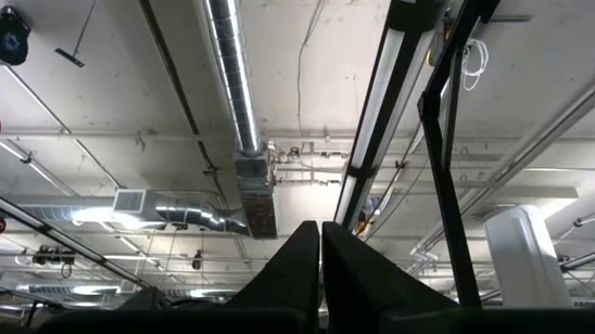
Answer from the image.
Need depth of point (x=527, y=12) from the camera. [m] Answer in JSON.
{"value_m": 1.90}
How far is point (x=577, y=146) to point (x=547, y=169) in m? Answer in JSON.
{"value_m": 0.31}
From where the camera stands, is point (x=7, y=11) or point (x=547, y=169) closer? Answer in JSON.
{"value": "point (x=7, y=11)"}
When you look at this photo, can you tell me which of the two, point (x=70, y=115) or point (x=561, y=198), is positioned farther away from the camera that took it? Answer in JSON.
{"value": "point (x=561, y=198)"}
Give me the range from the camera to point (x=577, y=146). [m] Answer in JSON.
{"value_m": 2.82}
